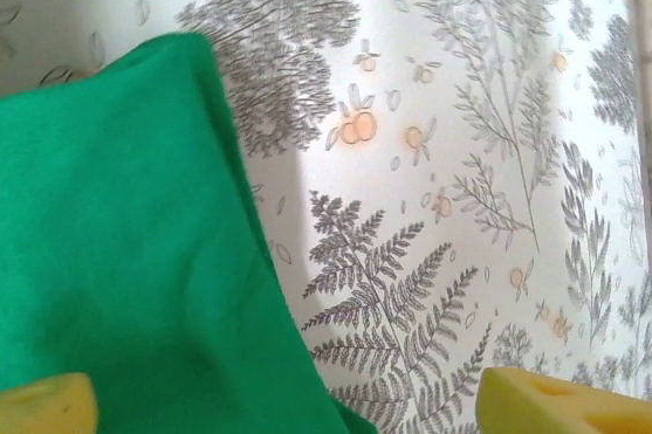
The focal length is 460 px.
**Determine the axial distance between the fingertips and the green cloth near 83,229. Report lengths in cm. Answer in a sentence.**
To be level with the green cloth near 83,229, the gripper must still advance 4.9 cm.

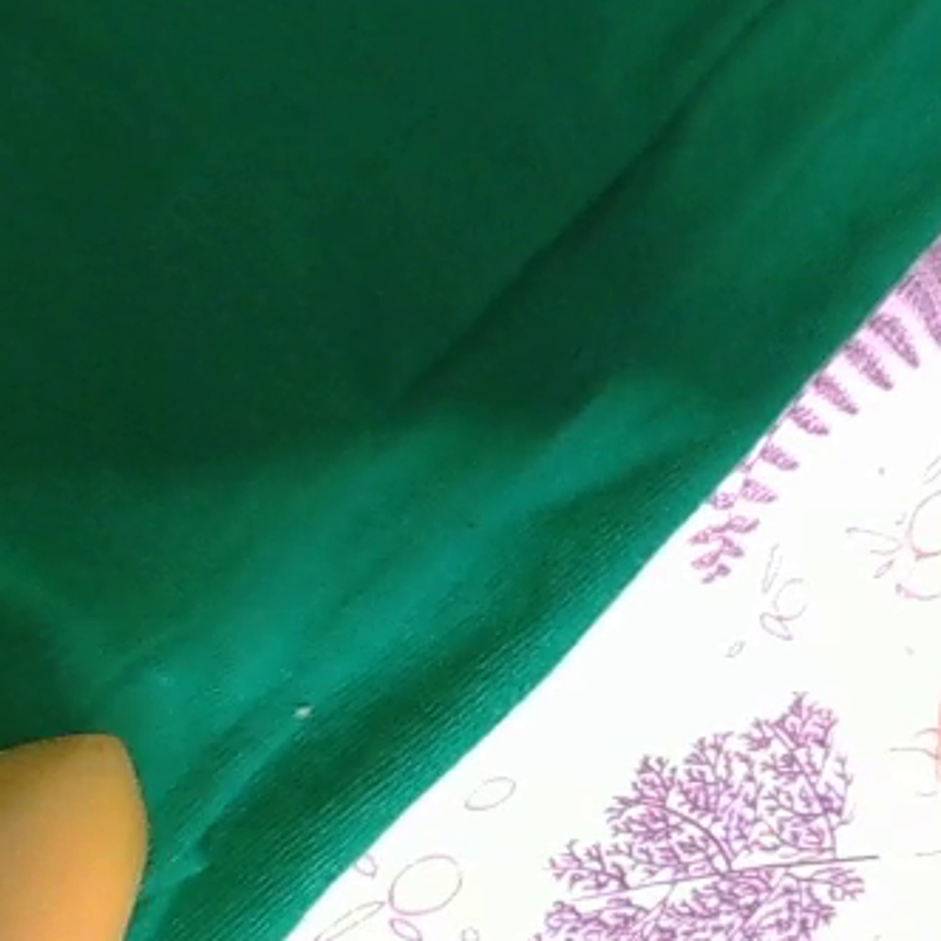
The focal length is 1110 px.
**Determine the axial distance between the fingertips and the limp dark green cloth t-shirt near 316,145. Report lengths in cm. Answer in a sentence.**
To be level with the limp dark green cloth t-shirt near 316,145, the gripper must still advance 2.6 cm.

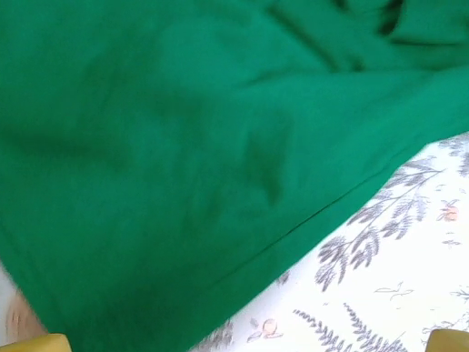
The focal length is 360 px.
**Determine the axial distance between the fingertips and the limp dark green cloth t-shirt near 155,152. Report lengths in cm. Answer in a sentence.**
To be level with the limp dark green cloth t-shirt near 155,152, the gripper must still advance 12.3 cm.

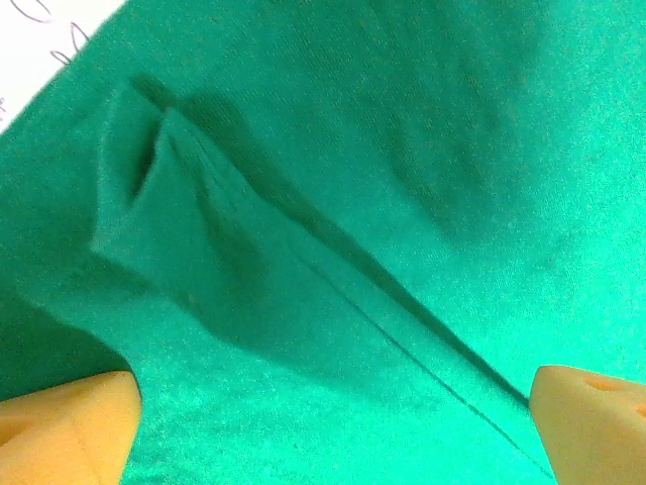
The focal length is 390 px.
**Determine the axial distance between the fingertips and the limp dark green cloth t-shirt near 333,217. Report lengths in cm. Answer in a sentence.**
To be level with the limp dark green cloth t-shirt near 333,217, the gripper must still advance 2.6 cm.

